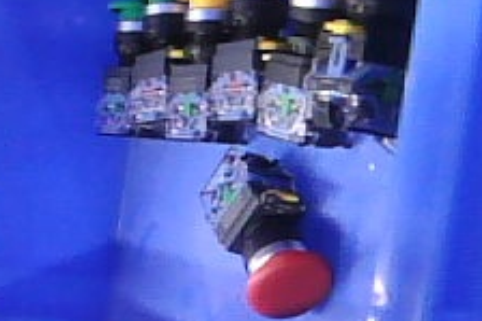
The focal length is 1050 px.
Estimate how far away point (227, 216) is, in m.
0.462
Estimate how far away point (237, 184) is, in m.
0.464
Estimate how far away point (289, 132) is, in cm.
44.5
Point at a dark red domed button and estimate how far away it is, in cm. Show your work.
Position in the image: (291, 283)
Opposite edges: (248, 284), (332, 284)
Apparent size = 332 - 248 = 84 px
Actual size ≈ 3.4 cm
Distance from the camera = focal length × actual size / apparent size = 1050 × 3.4 / 84 = 42.5 cm
